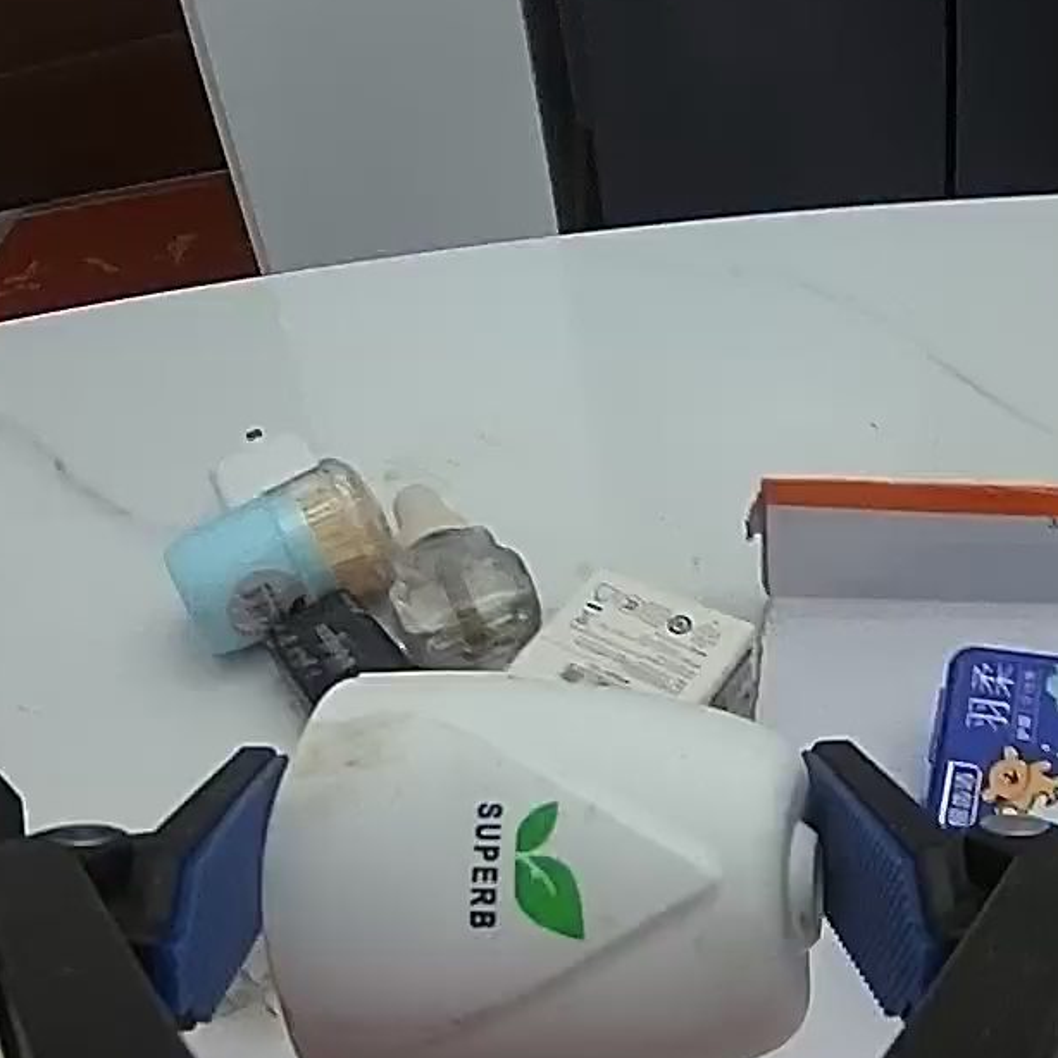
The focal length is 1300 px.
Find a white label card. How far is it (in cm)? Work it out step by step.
Pixel: (643, 638)
Edges: (544, 623), (755, 658)
Size in the image = √((755 − 544)² + (658 − 623)²) = 214 px
True size ≈ 6.4 cm
Distance = focal length × true size ÷ size in the image = 1300 × 6.4 ÷ 214 = 38.9 cm
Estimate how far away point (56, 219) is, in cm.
238.4
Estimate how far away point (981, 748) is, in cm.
31.7
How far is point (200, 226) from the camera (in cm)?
223.0
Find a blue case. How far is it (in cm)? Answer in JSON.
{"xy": [1039, 759], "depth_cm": 31.2}
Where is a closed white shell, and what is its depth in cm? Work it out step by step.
Pixel: (548, 871)
Edges: (264, 890), (815, 890)
Size in the image = 815 − 264 = 551 px
True size ≈ 5.3 cm
Distance = focal length × true size ÷ size in the image = 1300 × 5.3 ÷ 551 = 12.5 cm
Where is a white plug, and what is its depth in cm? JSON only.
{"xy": [264, 464], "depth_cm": 47.0}
